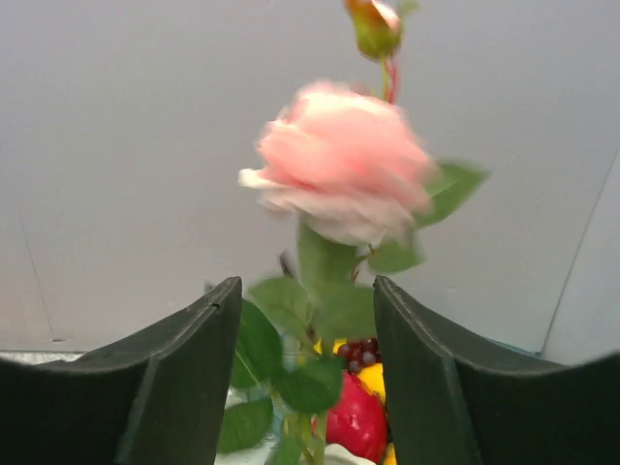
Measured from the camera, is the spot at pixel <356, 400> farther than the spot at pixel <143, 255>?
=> No.
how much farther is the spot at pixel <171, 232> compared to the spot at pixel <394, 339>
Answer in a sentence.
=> From the viewpoint, the spot at pixel <171, 232> is farther than the spot at pixel <394, 339> by approximately 0.417 m.
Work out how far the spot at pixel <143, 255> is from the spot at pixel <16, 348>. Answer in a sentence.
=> In the real scene, the spot at pixel <143, 255> and the spot at pixel <16, 348> are separated by 0.296 m, point to point.
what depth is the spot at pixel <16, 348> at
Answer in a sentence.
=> From the lens, the spot at pixel <16, 348> is about 0.616 m away.
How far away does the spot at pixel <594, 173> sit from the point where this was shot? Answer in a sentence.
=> The z-distance from the camera to the spot at pixel <594, 173> is 0.487 m.
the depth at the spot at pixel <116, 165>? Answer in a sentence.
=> Along the camera's viewing axis, the spot at pixel <116, 165> is 0.490 m out.
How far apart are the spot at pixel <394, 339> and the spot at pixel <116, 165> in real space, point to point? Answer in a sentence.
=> A string stretched from the spot at pixel <394, 339> to the spot at pixel <116, 165> would measure 0.484 m.
